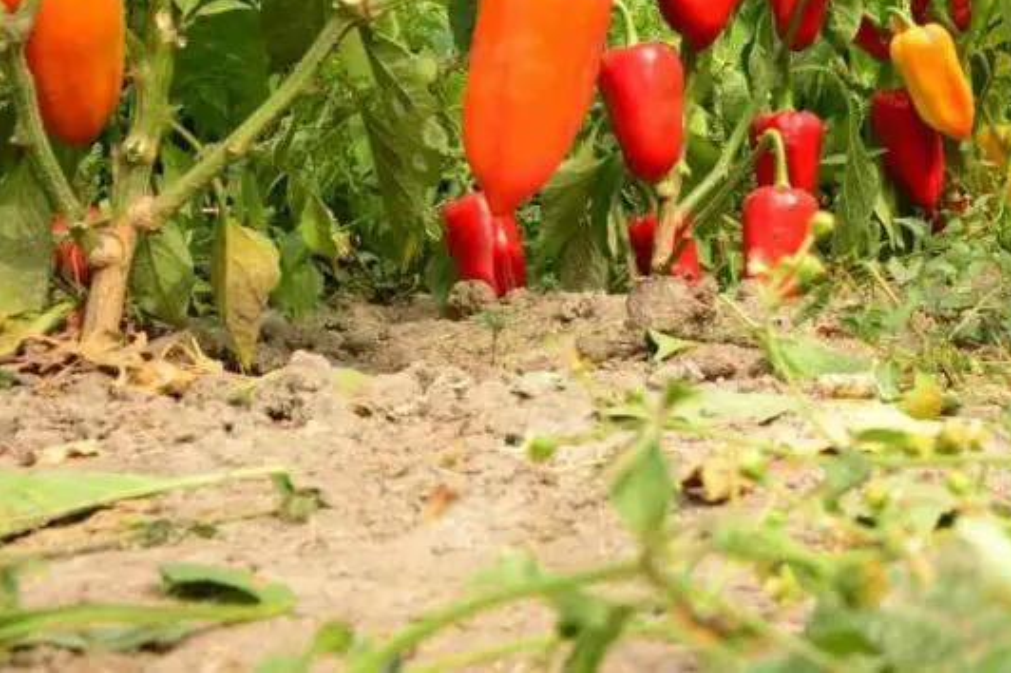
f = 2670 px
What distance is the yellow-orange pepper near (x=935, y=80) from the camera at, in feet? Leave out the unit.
6.0
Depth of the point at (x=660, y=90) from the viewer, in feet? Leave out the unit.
5.1
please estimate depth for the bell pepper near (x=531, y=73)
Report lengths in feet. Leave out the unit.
4.6
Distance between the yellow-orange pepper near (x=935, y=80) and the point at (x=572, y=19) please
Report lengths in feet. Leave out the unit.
1.5
